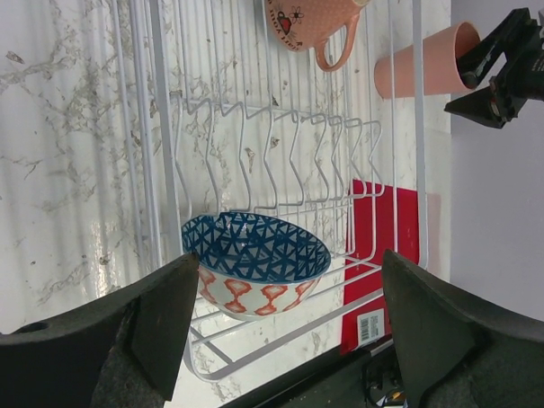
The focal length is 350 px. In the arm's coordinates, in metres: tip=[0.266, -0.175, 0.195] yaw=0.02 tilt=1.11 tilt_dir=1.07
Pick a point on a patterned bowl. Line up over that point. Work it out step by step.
Patterned bowl: pixel (263, 262)
Where the gripper would land: (126, 243)
Gap right in the picture ≈ 0.104 m
Gap up in the picture ≈ -0.021 m
Picture right, in the arm's axes = (cos(yaw), sin(yaw)) = (cos(0.02), sin(0.02)) = (1.000, 0.020)
Picture up, in the arm's axes = (-sin(yaw), cos(yaw)) = (-0.020, 1.000)
Move = gap right × picture right + gap up × picture up = 0.104 × (1.000, 0.020) + (-0.021) × (-0.020, 1.000) = (0.104, -0.019) m
Target = tip + move = (0.266, -0.175) + (0.104, -0.019) = (0.370, -0.194) m
Length of the move = √(0.104² + (-0.019)²) = 0.106 m
Lined up before moving (within 0.02 m)? 0.106 ≥ 0.02, so no
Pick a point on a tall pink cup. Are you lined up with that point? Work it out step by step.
Tall pink cup: pixel (446, 45)
Where the gripper would land: (126, 243)
Gap right in the picture ≈ 0.341 m
Gap up in the picture ≈ 0.237 m
Picture right, in the arm's axes = (cos(yaw), sin(yaw)) = (cos(0.02), sin(0.02)) = (1.000, 0.020)
Picture up, in the arm's axes = (-sin(yaw), cos(yaw)) = (-0.020, 1.000)
Move = gap right × picture right + gap up × picture up = 0.341 × (1.000, 0.020) + 0.237 × (-0.020, 1.000) = (0.336, 0.244) m
Target = tip + move = (0.266, -0.175) + (0.336, 0.244) = (0.602, 0.069) m
Length of the move = √(0.336² + 0.244²) = 0.415 m
Lined up (within 0.02 m)? 0.415 ≥ 0.02, so no
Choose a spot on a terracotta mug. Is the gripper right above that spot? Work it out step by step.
Terracotta mug: pixel (302, 24)
Where the gripper would land: (126, 243)
Gap right in the picture ≈ 0.132 m
Gap up in the picture ≈ 0.200 m
Picture right, in the arm's axes = (cos(yaw), sin(yaw)) = (cos(0.02), sin(0.02)) = (1.000, 0.020)
Picture up, in the arm's axes = (-sin(yaw), cos(yaw)) = (-0.020, 1.000)
Move = gap right × picture right + gap up × picture up = 0.132 × (1.000, 0.020) + 0.200 × (-0.020, 1.000) = (0.128, 0.203) m
Target = tip + move = (0.266, -0.175) + (0.128, 0.203) = (0.394, 0.028) m
Length of the move = √(0.128² + 0.203²) = 0.240 m
Lined up (within 0.02 m)? 0.240 ≥ 0.02, so no
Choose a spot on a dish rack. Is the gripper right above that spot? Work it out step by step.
Dish rack: pixel (258, 132)
Where the gripper would land: (126, 243)
Gap right in the picture ≈ 0.133 m
Gap up in the picture ≈ 0.110 m
Picture right, in the arm's axes = (cos(yaw), sin(yaw)) = (cos(0.02), sin(0.02)) = (1.000, 0.020)
Picture up, in the arm's axes = (-sin(yaw), cos(yaw)) = (-0.020, 1.000)
Move = gap right × picture right + gap up × picture up = 0.133 × (1.000, 0.020) + 0.110 × (-0.020, 1.000) = (0.131, 0.113) m
Target = tip + move = (0.266, -0.175) + (0.131, 0.113) = (0.397, -0.062) m
Length of the move = √(0.131² + 0.113²) = 0.173 m
Lined up (within 0.02 m)? 0.173 ≥ 0.02, so no
